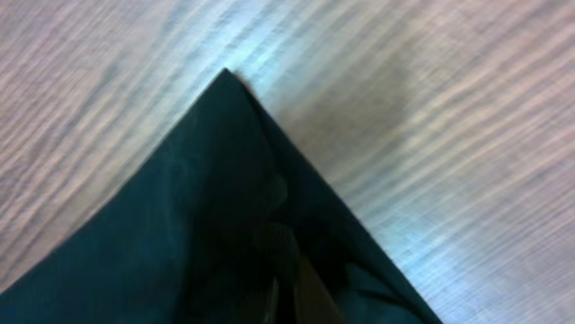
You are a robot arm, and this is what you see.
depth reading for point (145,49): 14.8 cm.
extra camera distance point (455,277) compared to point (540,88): 2.4 cm.
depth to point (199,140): 15.5 cm.
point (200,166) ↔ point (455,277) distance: 15.9 cm.
